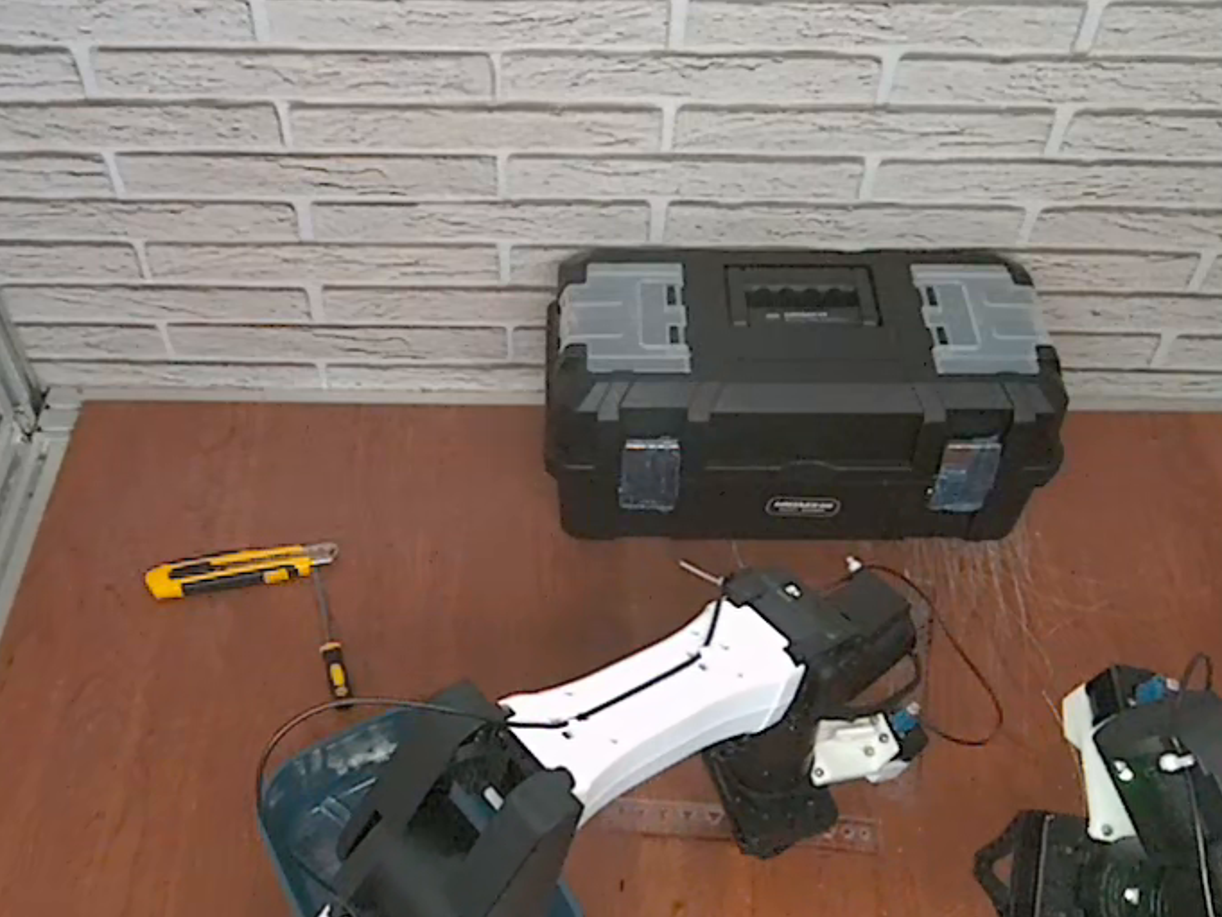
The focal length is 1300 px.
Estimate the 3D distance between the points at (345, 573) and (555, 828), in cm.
56.5
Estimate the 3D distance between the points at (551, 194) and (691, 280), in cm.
14.0
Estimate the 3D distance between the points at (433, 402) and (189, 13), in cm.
41.2
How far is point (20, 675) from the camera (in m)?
1.047
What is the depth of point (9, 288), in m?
1.174
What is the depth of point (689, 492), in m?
1.047
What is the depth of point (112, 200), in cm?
110.3
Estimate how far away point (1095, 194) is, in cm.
110.0
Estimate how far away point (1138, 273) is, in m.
1.156
